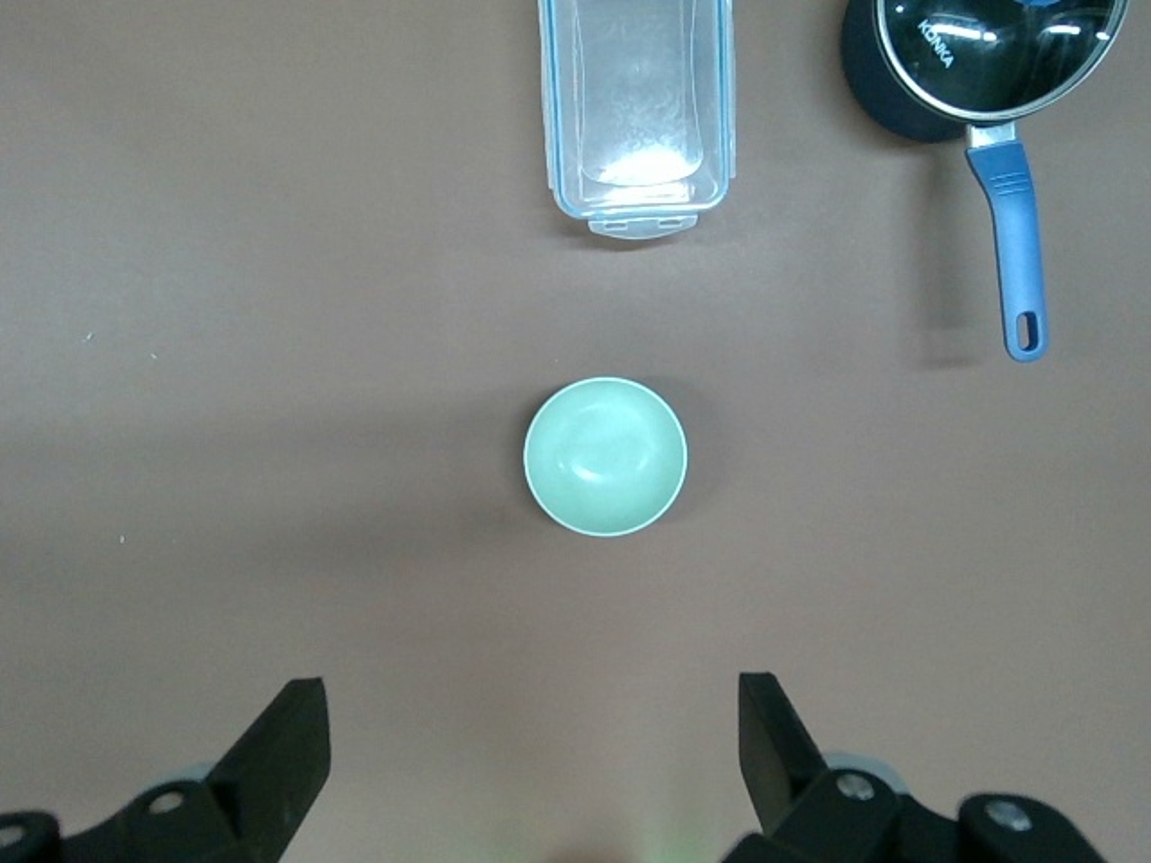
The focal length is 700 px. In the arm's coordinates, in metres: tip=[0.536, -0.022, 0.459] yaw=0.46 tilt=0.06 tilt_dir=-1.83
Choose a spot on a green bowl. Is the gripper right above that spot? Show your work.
Green bowl: pixel (605, 450)
Going straight down, the gripper lands at: (583, 420)
Error right in the picture ~ 0.019 m
Error up in the picture ~ -0.027 m
Picture right, in the arm's axes = (cos(yaw), sin(yaw)) = (cos(0.46), sin(0.46)) = (0.896, 0.444)
Picture up, in the arm's axes = (-sin(yaw), cos(yaw)) = (-0.444, 0.896)
Move = error right * picture right + error up * picture up = 0.019 * (0.896, 0.444) + (-0.027) * (-0.444, 0.896) = (0.029, -0.016) m
Target = tip + move = (0.536, -0.022) + (0.029, -0.016) = (0.565, -0.038) m
Distance to move = sqrt(0.029**2 + (-0.016)**2) = 0.033 m
Lined up (within 0.02 m)? 0.033 >= 0.02, so no
